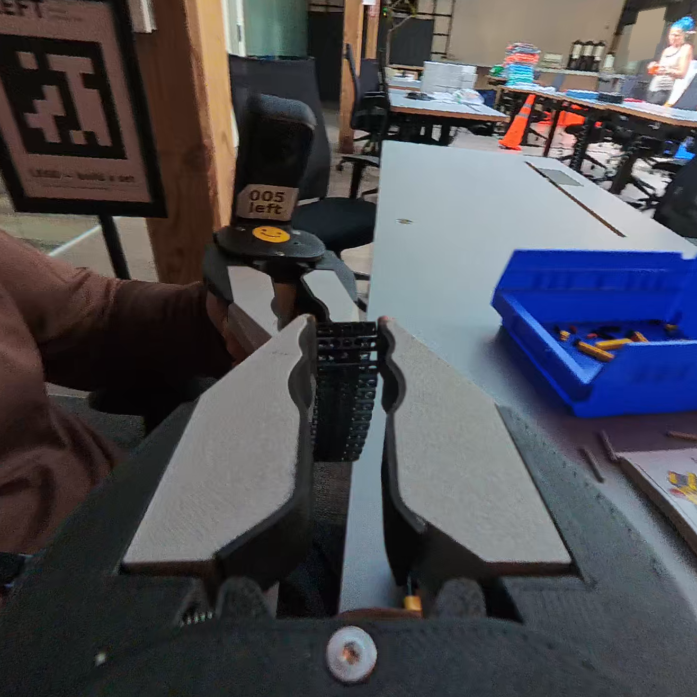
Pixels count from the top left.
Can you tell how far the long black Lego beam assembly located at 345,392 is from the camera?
6.5 in.
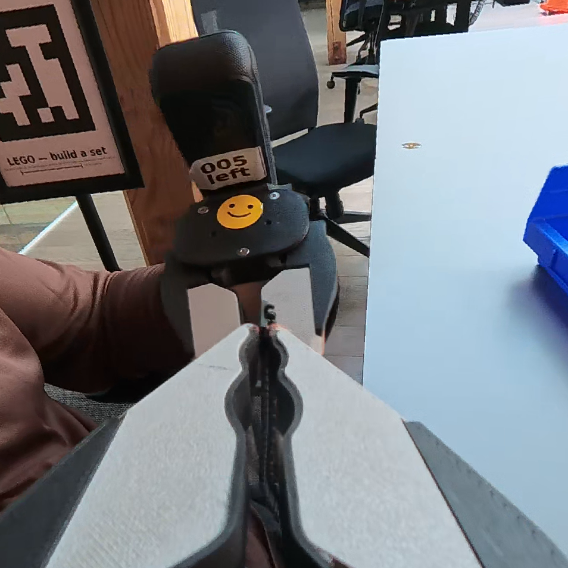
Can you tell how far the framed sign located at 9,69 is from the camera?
28.2 in.
